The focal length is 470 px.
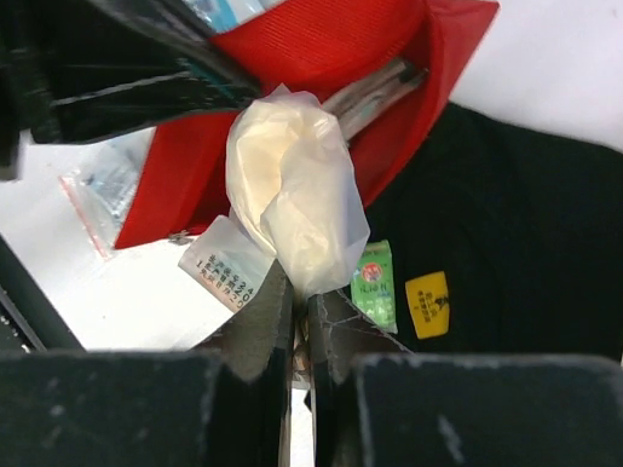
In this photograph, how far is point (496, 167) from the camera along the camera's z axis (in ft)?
1.206

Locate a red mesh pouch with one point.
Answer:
(322, 29)

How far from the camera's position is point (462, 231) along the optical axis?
36.5cm

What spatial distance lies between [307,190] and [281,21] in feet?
0.213

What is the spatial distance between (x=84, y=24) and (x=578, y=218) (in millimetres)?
360

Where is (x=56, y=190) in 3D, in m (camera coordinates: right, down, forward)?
(-0.235, -0.040, 0.430)

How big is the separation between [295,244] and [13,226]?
0.419m

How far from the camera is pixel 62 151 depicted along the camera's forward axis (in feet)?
1.407

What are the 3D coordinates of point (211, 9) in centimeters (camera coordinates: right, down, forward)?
(-8.7, -19.4, 39.8)

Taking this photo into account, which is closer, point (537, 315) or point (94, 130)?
point (94, 130)

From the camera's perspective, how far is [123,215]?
409 millimetres

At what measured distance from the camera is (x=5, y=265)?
1.436 feet

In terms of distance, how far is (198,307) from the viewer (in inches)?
16.49

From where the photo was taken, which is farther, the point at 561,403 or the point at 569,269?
the point at 569,269

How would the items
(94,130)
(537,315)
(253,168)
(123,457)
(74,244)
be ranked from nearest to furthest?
(123,457) < (253,168) < (94,130) < (537,315) < (74,244)

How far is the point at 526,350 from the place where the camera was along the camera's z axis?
1.180 ft

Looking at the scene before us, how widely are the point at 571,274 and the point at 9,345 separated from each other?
48.9 cm

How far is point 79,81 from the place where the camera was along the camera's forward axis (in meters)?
0.152
